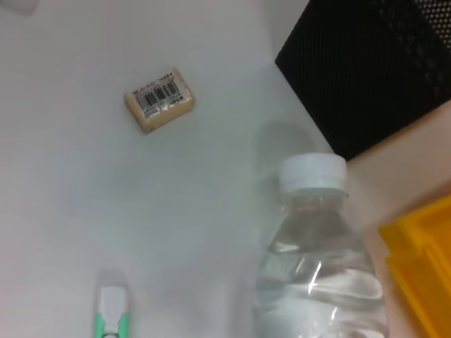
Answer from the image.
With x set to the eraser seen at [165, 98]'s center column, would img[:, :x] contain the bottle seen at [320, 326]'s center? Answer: No
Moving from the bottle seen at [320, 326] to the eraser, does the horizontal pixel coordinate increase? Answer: No
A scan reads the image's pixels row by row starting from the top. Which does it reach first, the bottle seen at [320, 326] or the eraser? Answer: The eraser
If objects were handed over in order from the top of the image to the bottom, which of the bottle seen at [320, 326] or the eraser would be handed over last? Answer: The bottle
